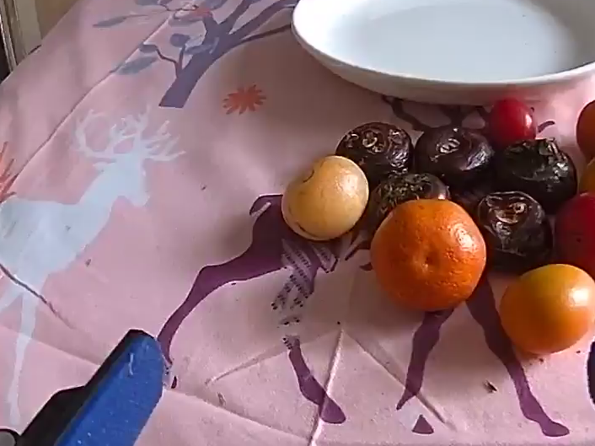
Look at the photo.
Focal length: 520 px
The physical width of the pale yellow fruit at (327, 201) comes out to 1.7 in.
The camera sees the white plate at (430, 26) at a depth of 15.9 in.
